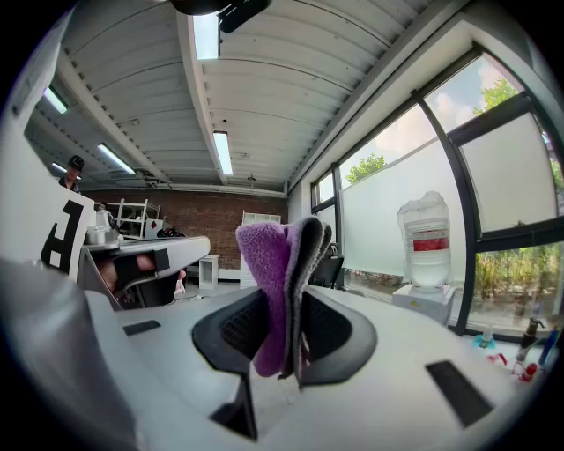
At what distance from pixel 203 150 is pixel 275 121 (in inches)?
63.15

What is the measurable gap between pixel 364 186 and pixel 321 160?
0.946 metres

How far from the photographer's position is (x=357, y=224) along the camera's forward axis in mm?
1759

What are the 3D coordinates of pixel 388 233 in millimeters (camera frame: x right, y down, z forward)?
(1138, 122, 1260)

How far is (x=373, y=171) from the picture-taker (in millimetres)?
1483

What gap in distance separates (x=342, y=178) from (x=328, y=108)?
1133mm

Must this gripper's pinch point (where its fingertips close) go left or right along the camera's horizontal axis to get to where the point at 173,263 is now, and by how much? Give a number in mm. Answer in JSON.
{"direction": "left", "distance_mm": 95}

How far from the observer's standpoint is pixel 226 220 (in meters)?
3.494

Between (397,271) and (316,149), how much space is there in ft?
6.990

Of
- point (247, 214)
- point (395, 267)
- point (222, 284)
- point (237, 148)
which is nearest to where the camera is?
point (395, 267)

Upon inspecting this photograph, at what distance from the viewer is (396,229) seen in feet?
3.832

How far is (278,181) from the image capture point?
369.1 cm

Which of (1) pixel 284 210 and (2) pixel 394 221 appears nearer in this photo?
(2) pixel 394 221

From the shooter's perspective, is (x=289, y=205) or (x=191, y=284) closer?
(x=191, y=284)

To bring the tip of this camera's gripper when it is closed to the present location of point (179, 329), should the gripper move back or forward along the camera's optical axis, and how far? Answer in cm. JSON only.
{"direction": "back", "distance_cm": 5.6}

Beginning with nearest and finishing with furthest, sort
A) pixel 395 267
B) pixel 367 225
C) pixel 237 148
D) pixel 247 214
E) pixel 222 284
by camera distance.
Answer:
pixel 395 267 < pixel 367 225 < pixel 237 148 < pixel 222 284 < pixel 247 214

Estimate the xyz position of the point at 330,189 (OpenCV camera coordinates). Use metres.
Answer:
(0.896, -0.658, 2.518)

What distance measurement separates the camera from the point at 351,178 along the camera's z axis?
1.919m

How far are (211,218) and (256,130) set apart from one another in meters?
2.564

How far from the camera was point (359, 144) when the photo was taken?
163.0cm

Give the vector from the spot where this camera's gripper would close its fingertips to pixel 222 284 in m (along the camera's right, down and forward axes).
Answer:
(-1.522, 1.451, 2.759)

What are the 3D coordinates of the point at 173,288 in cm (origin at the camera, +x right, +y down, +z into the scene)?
(-12.8, 7.4, 11.5)

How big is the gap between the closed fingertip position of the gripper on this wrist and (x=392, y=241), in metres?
1.600

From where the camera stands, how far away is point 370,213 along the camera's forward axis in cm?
153.2

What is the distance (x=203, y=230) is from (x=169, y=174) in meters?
1.875

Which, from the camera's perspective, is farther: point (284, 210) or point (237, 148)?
point (284, 210)

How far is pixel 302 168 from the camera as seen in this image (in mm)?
2709
